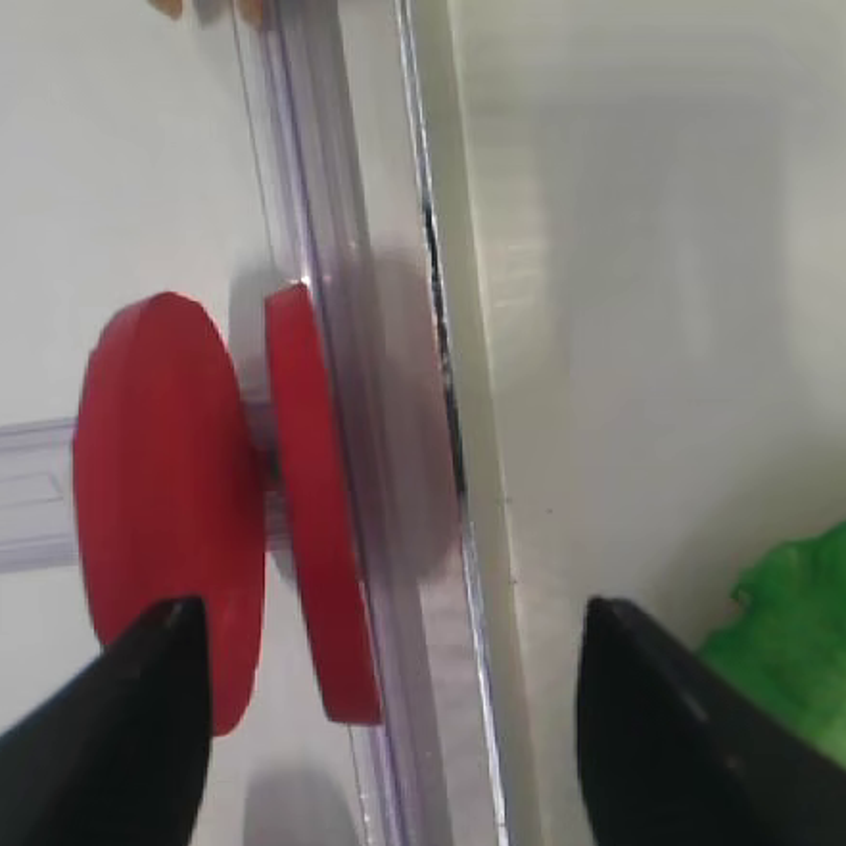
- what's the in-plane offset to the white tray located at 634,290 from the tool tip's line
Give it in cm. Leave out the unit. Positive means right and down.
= (5.4, -2.1)
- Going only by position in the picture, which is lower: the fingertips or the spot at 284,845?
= the spot at 284,845
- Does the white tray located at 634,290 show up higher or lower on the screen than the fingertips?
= higher
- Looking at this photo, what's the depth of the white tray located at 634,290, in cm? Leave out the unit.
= 20.7
